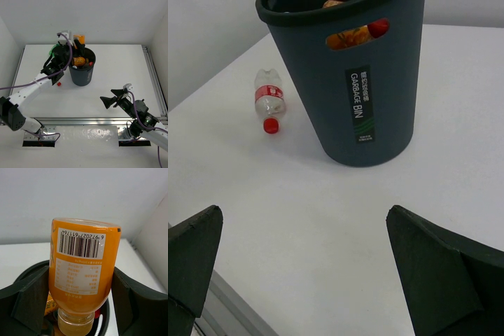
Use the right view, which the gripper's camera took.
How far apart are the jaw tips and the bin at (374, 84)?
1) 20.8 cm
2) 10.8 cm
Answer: 1
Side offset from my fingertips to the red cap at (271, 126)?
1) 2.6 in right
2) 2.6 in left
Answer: 2
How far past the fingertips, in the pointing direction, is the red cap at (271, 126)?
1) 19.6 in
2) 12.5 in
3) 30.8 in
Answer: 2
